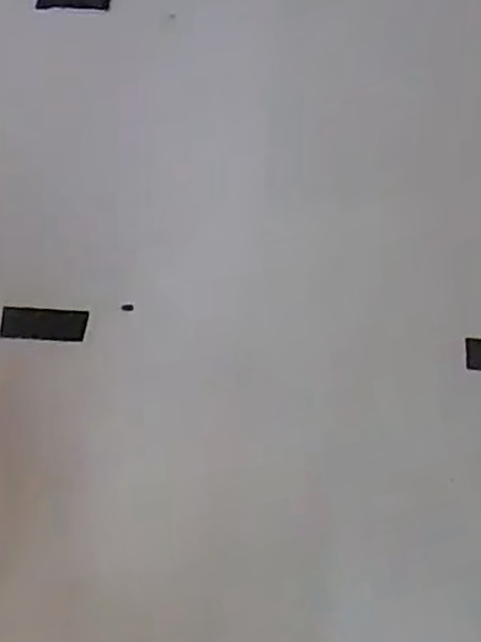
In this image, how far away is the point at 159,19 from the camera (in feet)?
2.096

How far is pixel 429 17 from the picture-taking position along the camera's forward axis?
2.230 ft

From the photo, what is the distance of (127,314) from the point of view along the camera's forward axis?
20.69 inches

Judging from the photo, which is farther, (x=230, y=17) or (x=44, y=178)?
(x=44, y=178)

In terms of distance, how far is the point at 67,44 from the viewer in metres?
0.664

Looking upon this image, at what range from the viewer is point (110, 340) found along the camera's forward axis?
1.703 feet

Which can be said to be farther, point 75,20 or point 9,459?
point 75,20

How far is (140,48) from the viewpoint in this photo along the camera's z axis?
65.5 cm

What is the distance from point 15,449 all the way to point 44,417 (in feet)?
0.097

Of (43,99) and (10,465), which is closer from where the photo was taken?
(10,465)

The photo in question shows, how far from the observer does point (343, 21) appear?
2.202 feet

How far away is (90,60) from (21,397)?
0.325 metres

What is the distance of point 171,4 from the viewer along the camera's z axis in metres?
0.631

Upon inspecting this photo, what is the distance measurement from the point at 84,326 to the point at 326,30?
356mm

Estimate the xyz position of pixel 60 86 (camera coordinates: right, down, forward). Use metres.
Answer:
(-0.167, -0.217, 0.687)

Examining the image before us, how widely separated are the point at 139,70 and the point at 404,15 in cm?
24.0

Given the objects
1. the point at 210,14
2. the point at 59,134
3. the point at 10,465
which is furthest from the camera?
the point at 59,134

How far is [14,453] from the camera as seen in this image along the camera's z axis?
1.657ft

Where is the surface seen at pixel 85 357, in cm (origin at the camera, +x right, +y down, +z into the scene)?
(-10.9, 2.6, 51.8)

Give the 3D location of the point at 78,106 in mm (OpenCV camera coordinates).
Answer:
(-153, -201, 697)

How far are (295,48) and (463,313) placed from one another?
0.301m

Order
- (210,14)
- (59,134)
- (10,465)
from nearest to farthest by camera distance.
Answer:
1. (10,465)
2. (210,14)
3. (59,134)

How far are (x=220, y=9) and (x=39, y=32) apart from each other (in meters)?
0.163
